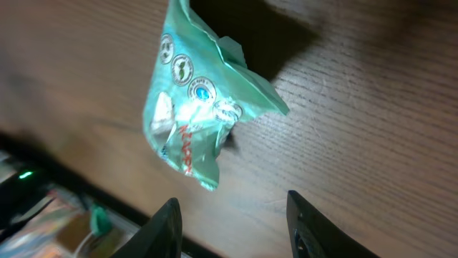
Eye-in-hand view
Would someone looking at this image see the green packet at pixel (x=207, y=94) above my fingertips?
yes
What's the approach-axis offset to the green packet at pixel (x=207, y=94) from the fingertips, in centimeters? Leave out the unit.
2.9
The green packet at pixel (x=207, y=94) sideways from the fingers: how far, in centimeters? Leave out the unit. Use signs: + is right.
-0.8
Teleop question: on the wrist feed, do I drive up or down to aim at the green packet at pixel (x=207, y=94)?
up
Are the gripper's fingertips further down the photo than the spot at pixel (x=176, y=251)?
no
